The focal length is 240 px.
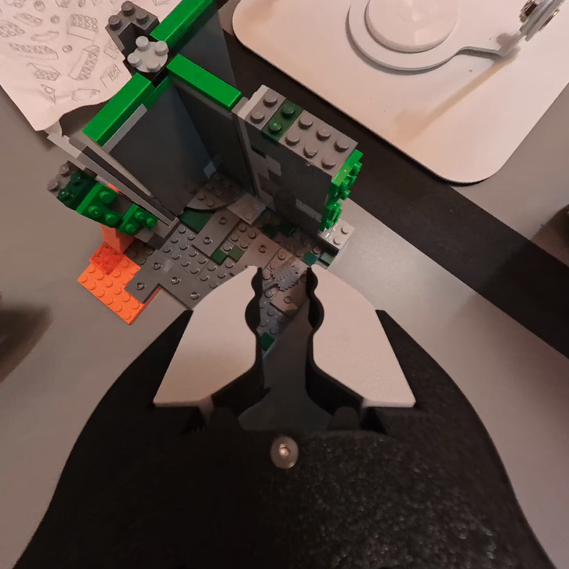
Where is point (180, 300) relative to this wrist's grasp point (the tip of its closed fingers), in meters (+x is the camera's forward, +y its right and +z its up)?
(0.006, -0.065, -0.018)

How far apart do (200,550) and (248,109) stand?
0.121m

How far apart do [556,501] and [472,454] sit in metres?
0.152

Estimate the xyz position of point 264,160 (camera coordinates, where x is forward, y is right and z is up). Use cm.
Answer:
(10.7, -0.9, 5.6)

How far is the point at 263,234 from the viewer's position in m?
0.154

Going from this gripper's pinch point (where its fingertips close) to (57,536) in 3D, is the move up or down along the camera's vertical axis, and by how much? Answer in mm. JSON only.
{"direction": "down", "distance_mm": 53}

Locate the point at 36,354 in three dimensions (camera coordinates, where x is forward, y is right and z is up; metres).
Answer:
(0.155, -0.161, -0.045)

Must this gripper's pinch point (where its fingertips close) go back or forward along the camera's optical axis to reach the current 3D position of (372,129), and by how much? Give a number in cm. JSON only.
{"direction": "forward", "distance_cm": 1.9}

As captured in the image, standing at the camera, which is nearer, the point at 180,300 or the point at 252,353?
the point at 252,353

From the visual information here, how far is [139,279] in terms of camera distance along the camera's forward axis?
0.153m

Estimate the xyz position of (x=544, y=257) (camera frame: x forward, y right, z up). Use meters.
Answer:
(0.148, 0.162, 0.017)

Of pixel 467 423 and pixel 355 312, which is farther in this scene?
pixel 355 312

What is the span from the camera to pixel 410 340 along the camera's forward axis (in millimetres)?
81

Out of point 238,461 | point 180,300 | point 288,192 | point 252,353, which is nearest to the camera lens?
point 238,461

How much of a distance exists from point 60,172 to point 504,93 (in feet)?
0.868

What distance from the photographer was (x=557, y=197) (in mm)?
154

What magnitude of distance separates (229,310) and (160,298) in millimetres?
86

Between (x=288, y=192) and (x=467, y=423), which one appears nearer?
(x=467, y=423)

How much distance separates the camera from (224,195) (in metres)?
0.156

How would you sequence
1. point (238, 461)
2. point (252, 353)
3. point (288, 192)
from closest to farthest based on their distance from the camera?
point (238, 461)
point (252, 353)
point (288, 192)

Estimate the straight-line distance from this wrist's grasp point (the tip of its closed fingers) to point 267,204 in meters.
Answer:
0.044

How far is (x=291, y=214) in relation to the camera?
141mm

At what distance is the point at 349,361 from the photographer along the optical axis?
73 millimetres

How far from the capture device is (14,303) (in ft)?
0.527

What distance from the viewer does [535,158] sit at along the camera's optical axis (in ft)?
0.519

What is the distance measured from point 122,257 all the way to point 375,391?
168 millimetres

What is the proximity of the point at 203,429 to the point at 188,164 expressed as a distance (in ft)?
0.435
